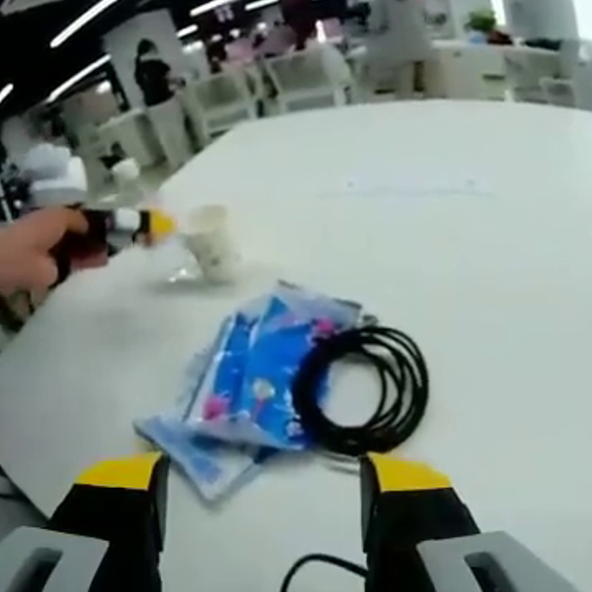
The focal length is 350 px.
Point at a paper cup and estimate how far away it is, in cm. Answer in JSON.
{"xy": [208, 234], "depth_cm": 39.5}
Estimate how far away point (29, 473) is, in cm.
29.5
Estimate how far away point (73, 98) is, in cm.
403.6
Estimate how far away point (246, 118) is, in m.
2.688
